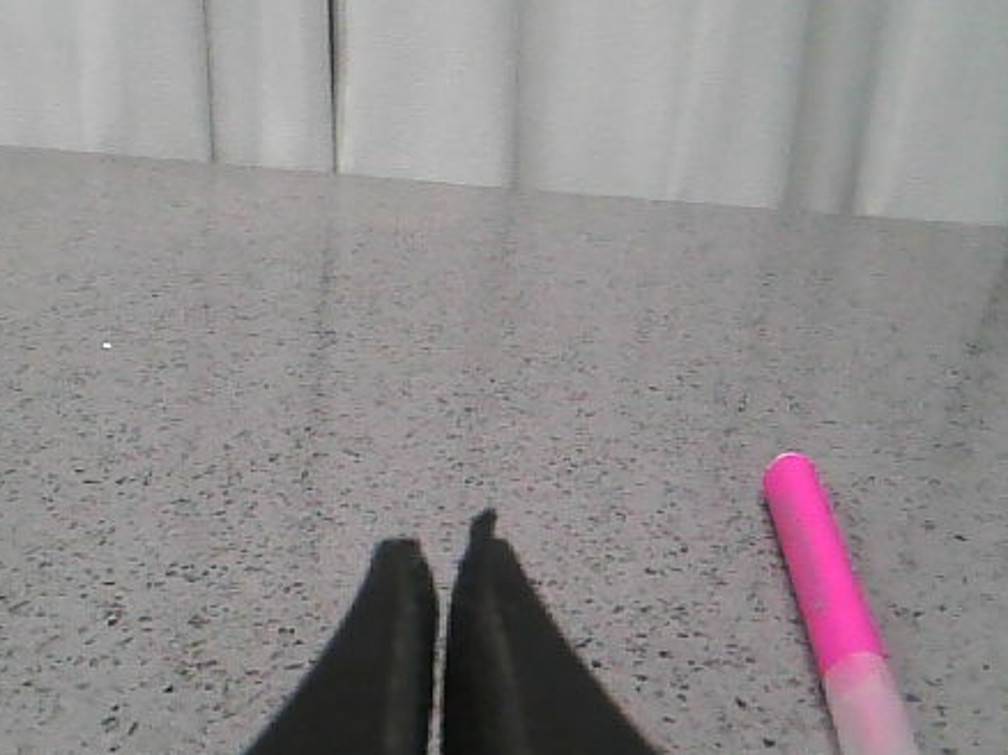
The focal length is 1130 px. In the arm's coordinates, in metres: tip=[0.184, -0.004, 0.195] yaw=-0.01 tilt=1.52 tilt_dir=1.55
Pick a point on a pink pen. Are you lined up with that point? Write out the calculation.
Pink pen: pixel (838, 624)
Where the gripper would land if lowered vertically: below the picture
Offset right in the picture ≈ 0.101 m
Offset up in the picture ≈ 0.117 m
Picture right, in the arm's axes = (cos(yaw), sin(yaw)) = (cos(-0.01), sin(-0.01)) = (1.000, -0.010)
Picture up, in the arm's axes = (-sin(yaw), cos(yaw)) = (0.010, 1.000)
Move = offset right * picture right + offset up * picture up = 0.101 * (1.000, -0.010) + 0.117 * (0.010, 1.000) = (0.102, 0.116) m
Target = tip + move = (0.184, -0.004) + (0.102, 0.116) = (0.286, 0.112) m
Length of the move = sqrt(0.102^2 + 0.116^2) = 0.154 m
Lined up (within 0.02 m)? 0.154 >= 0.02, so no
